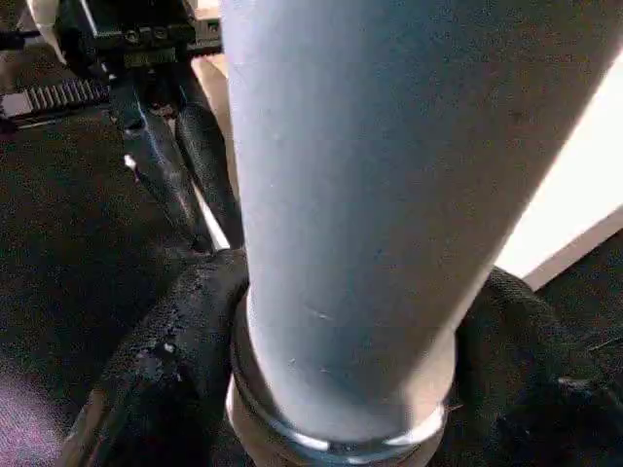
| more distant of the spot at (349,442) / the spot at (64,421) | spot at (64,421) |
| range to the spot at (351,439) (cm) | 8 |
| the spot at (329,440) camera distance (cm) | 8 |
| estimated 3D distance, the spot at (329,440) to the spot at (64,421) (cm) | 9 |
